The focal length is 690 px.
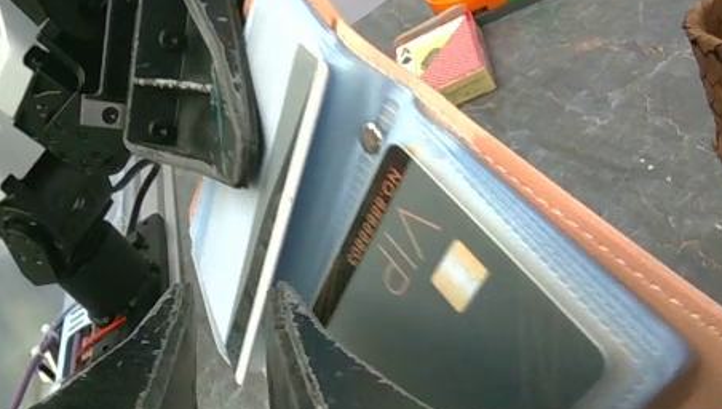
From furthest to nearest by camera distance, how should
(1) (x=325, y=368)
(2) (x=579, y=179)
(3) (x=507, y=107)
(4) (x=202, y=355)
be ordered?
(3) (x=507, y=107) → (4) (x=202, y=355) → (2) (x=579, y=179) → (1) (x=325, y=368)

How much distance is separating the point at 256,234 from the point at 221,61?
4.9 cm

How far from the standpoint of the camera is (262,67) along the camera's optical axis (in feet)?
0.58

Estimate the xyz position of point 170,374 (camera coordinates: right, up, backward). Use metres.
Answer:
(-0.026, -0.024, -0.092)

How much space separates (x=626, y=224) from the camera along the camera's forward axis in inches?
14.49

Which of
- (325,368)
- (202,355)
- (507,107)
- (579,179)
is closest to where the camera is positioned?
(325,368)

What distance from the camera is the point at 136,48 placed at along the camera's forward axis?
21.3 cm

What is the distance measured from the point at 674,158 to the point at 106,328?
397mm

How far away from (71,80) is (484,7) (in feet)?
1.17

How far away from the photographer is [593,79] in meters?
0.46

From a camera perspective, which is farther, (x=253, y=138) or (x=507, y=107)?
(x=507, y=107)

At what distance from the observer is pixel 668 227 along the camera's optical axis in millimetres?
356

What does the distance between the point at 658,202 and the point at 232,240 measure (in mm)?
255

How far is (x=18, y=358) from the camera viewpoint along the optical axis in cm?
56.9

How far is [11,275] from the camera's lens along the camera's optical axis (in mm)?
703

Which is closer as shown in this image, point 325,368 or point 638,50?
point 325,368

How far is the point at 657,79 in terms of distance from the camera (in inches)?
17.12

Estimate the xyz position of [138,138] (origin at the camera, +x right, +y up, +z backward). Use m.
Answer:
(-0.072, 0.022, -0.216)

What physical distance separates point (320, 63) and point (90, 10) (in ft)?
0.66

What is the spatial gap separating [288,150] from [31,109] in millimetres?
242

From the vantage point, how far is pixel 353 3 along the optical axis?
0.78 meters

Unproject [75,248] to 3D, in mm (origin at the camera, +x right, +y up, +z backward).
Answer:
(-205, -32, -472)

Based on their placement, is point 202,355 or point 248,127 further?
point 202,355
